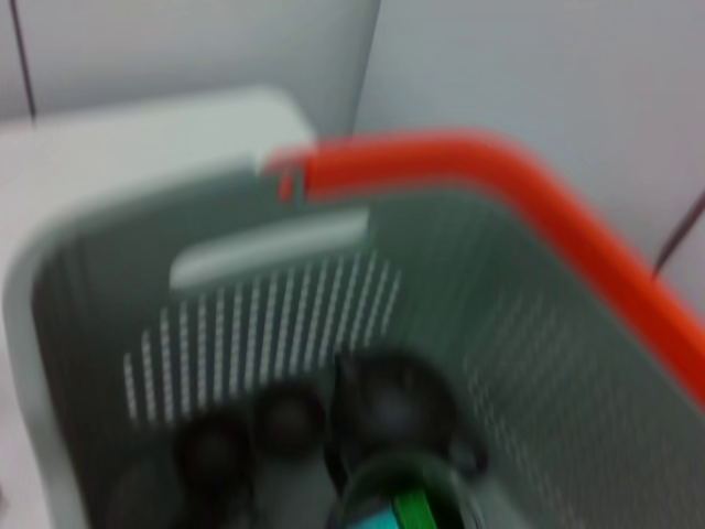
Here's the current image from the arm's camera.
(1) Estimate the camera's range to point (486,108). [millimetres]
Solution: 506
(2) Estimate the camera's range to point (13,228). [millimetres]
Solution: 490
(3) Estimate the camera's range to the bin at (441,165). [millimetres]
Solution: 354
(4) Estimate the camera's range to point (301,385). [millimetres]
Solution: 441
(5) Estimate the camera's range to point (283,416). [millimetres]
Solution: 420
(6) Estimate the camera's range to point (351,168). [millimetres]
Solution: 327
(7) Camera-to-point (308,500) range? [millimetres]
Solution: 406
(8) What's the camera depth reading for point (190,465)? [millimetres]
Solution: 387
